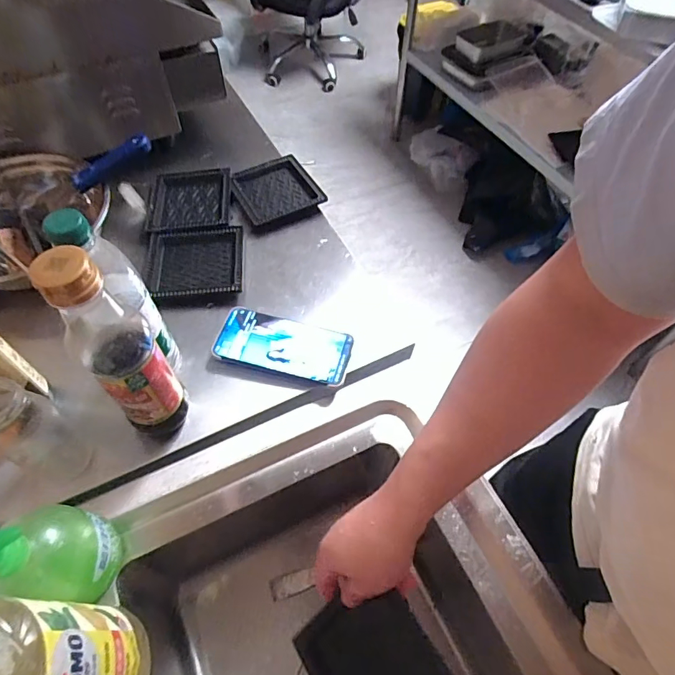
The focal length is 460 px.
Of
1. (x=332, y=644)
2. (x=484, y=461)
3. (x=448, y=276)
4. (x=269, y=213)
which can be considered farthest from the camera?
(x=448, y=276)

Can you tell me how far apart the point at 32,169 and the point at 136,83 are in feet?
0.703

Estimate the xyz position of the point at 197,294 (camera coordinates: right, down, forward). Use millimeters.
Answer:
(-192, -60, 631)

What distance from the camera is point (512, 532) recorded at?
1.568 feet

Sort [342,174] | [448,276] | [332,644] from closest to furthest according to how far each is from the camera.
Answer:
[332,644] → [448,276] → [342,174]

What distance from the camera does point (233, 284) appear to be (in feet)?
2.098

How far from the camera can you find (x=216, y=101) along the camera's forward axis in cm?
83.6

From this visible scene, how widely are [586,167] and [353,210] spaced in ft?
6.197

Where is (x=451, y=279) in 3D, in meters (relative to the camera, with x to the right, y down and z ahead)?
(0.463, -0.237, 1.869)

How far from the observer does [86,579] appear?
419 mm

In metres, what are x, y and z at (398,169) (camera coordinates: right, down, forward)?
(0.303, -0.833, 2.268)

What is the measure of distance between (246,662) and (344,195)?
1.930 metres

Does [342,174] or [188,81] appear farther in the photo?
[342,174]

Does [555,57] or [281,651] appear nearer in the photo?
[281,651]

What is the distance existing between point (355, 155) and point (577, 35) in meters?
1.082

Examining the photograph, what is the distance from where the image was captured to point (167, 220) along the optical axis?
2.282 ft

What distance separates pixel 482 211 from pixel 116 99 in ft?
5.349

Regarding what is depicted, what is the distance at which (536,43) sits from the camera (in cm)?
192.2

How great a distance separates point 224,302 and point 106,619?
1.252 feet

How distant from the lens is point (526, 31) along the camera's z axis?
1.999 meters

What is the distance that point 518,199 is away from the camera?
198.6 centimetres

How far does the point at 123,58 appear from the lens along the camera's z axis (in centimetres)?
70.8

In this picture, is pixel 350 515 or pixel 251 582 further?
pixel 251 582
